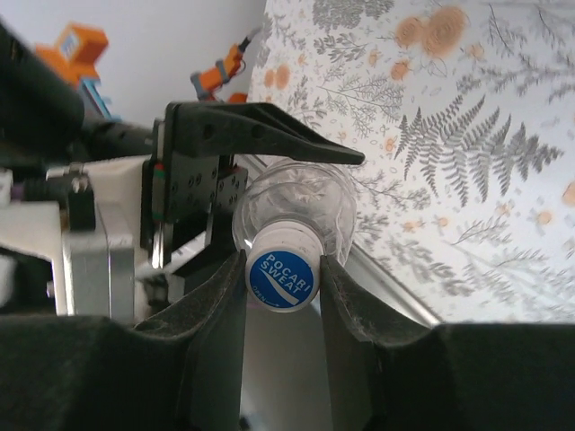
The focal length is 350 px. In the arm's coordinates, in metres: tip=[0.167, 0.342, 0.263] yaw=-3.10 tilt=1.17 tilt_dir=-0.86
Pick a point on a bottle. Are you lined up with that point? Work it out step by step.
Bottle: pixel (316, 204)
Where the gripper would land if lowered straight down: (539, 227)
Error right in the image ≈ -0.016 m
Error up in the image ≈ 0.022 m
Image right, in the arm's axes = (cos(yaw), sin(yaw)) = (cos(-3.10), sin(-3.10)) = (-0.999, -0.042)
Image up, in the arm's axes = (-sin(yaw), cos(yaw)) = (0.042, -0.999)
Move = error right × image right + error up × image up = -0.016 × (-0.999, -0.042) + 0.022 × (0.042, -0.999) = (0.017, -0.021) m
New position = tip + move = (0.167, 0.342) + (0.017, -0.021) = (0.184, 0.321) m
Distance to move = √(0.017² + (-0.021)²) = 0.027 m
Lined up (within 0.02 m)? 0.027 ≥ 0.02, so no
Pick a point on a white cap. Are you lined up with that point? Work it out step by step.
White cap: pixel (282, 267)
Where the gripper would land if lowered straight down: (539, 227)
Error right in the image ≈ 0.017 m (measured in the arm's xy plane; from this camera angle, the point appears left of the landing spot)
Error up in the image ≈ 0.001 m
Image right, in the arm's axes = (cos(yaw), sin(yaw)) = (cos(-3.10), sin(-3.10)) = (-0.999, -0.042)
Image up, in the arm's axes = (-sin(yaw), cos(yaw)) = (0.042, -0.999)
Move = error right × image right + error up × image up = 0.017 × (-0.999, -0.042) + 0.001 × (0.042, -0.999) = (-0.017, -0.002) m
New position = tip + move = (0.167, 0.342) + (-0.017, -0.002) = (0.150, 0.340) m
Distance to move = √((-0.017)² + (-0.002)²) = 0.017 m
Lined up (within 0.02 m)? 0.017 < 0.02, so yes
